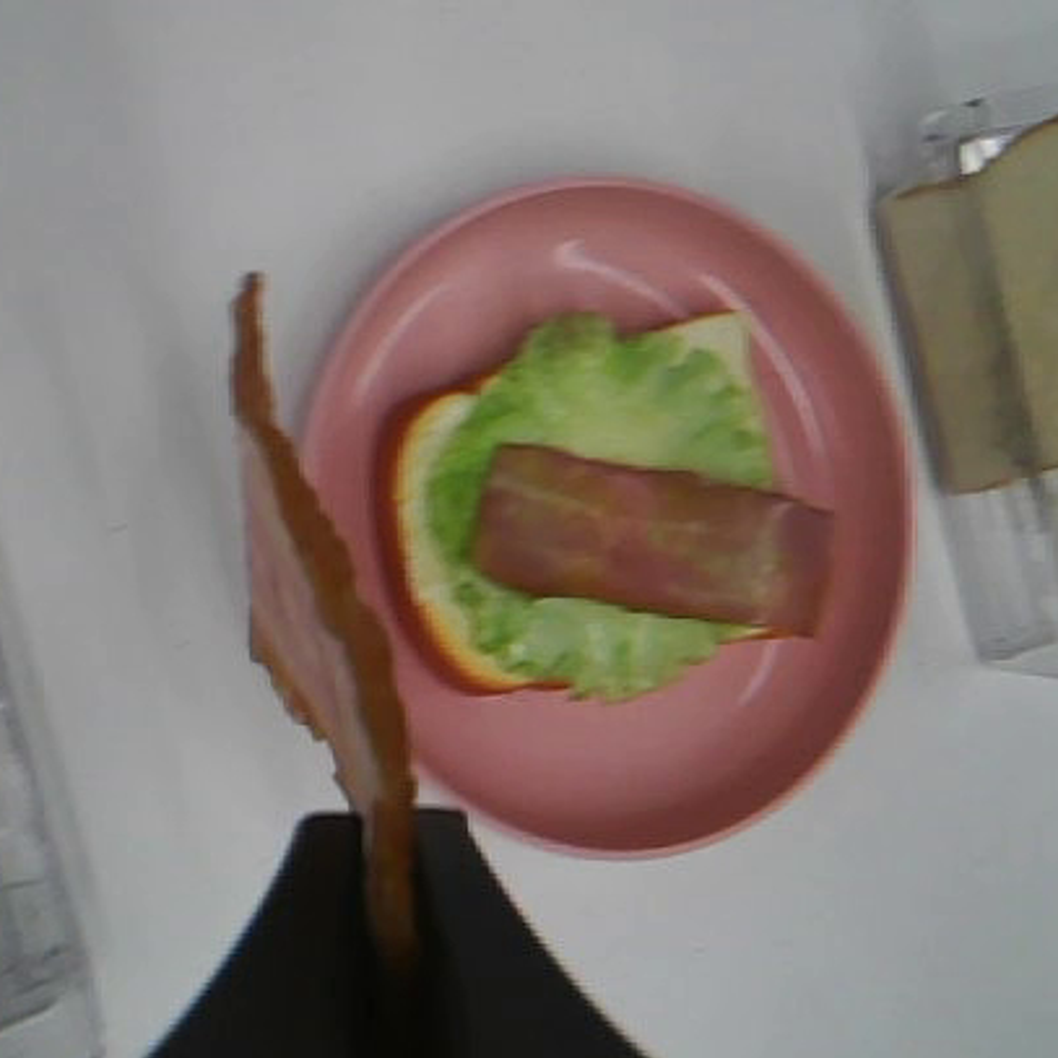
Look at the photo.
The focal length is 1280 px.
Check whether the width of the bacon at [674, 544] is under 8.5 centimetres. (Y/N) Y.
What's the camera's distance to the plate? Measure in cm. 41.1 centimetres.
